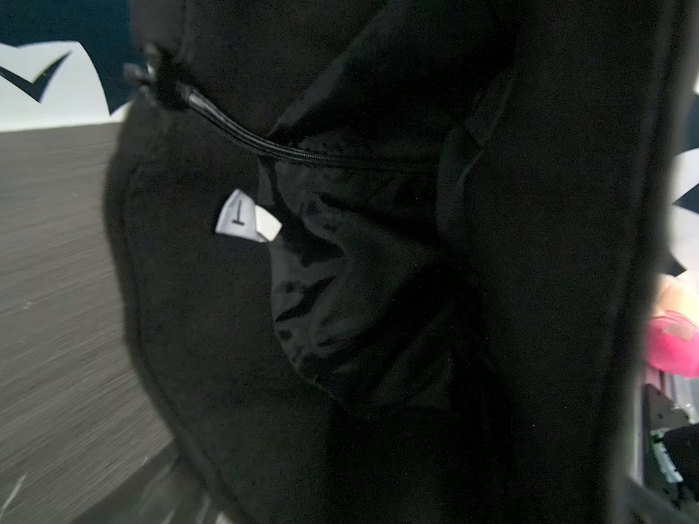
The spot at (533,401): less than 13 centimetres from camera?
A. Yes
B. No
A. Yes
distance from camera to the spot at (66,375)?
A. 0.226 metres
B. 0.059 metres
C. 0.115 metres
A. 0.226 metres
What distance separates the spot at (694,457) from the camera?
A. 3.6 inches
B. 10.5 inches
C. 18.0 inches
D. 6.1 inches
B. 10.5 inches
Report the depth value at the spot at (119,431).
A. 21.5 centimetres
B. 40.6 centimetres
A. 21.5 centimetres
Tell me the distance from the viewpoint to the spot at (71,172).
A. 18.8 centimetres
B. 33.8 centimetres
B. 33.8 centimetres
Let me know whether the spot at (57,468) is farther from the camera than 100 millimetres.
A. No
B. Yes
B. Yes
